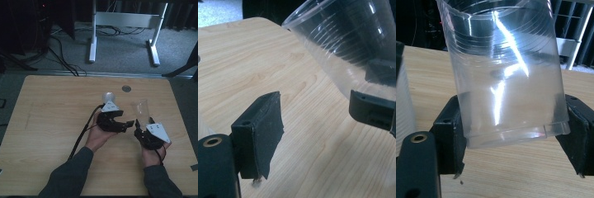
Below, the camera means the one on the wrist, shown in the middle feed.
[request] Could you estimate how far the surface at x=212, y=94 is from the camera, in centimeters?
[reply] 26.3 cm
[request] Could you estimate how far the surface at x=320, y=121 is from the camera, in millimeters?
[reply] 256 mm
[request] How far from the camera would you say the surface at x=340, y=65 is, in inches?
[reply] 4.6 in
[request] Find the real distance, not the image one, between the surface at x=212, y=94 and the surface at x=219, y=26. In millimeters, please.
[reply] 213 mm
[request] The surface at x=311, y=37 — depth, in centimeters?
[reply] 10.7 cm
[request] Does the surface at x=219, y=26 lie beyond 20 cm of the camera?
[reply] Yes
